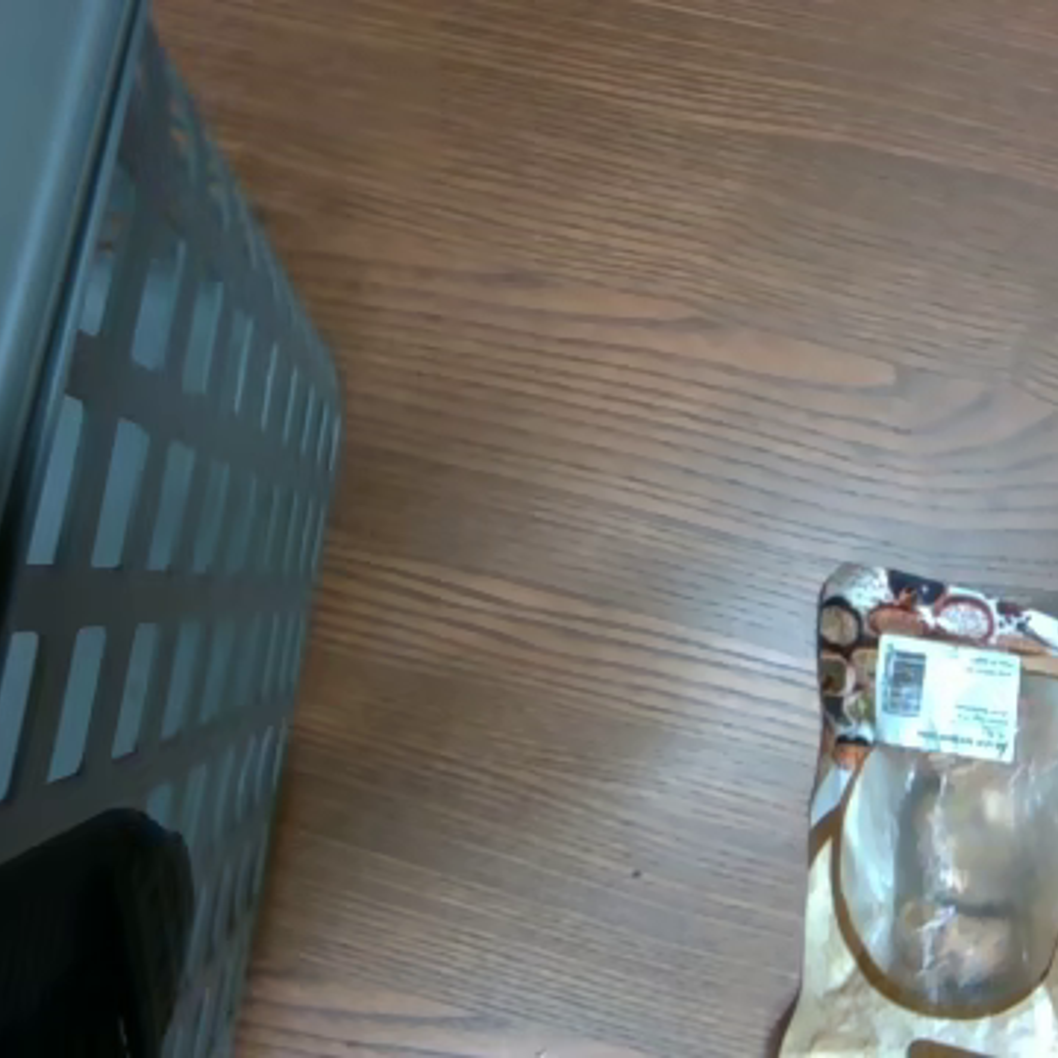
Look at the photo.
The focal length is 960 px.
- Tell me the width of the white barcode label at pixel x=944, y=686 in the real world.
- 4.8 cm wide.
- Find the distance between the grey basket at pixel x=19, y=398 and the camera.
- The grey basket at pixel x=19, y=398 sits about 10.2 cm away.
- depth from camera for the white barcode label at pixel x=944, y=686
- That's 34.0 cm.
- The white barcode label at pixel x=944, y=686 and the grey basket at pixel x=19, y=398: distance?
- The distance is about 30.5 cm.
